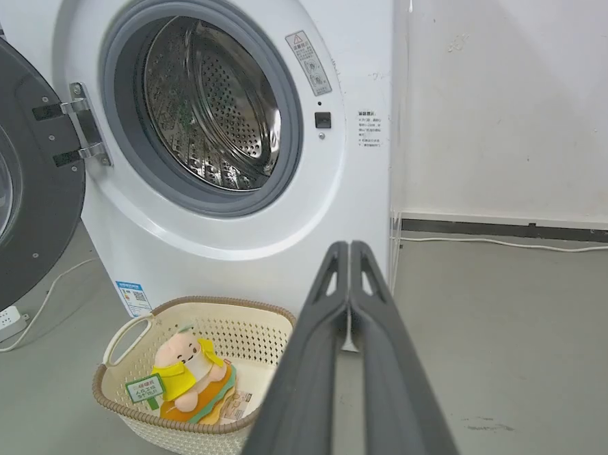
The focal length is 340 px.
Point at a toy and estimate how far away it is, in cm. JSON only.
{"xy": [198, 376], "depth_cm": 54.7}
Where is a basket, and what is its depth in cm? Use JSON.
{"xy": [247, 326], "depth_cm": 64.9}
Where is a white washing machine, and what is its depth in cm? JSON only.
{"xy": [204, 102], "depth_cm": 75.6}
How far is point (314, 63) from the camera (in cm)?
42.8
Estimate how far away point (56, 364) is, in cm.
71.6
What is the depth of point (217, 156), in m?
0.805
